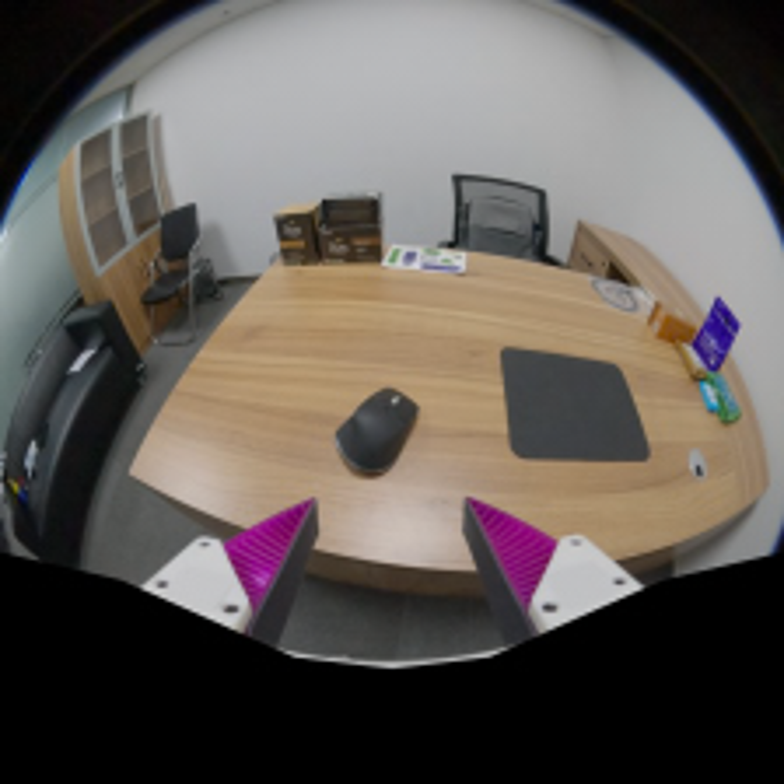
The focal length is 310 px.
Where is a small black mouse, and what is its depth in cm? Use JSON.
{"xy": [372, 439], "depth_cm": 33.6}
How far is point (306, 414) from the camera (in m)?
0.408
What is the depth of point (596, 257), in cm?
105.3
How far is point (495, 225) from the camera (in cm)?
100.9
